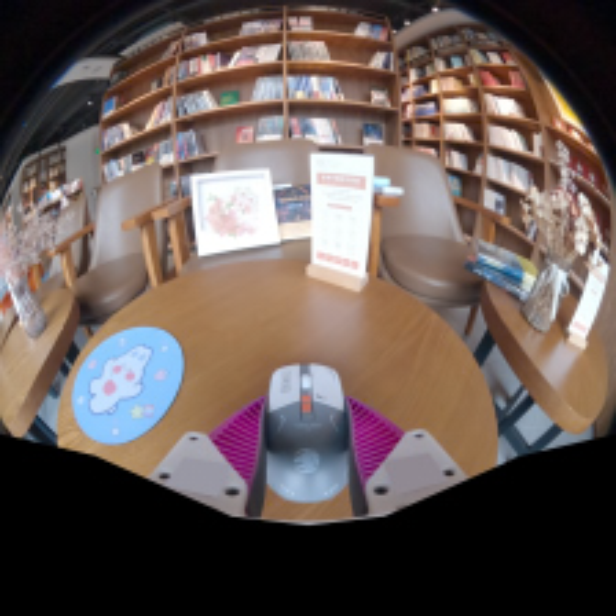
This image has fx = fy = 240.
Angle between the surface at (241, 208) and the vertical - 29°
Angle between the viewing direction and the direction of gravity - 53°
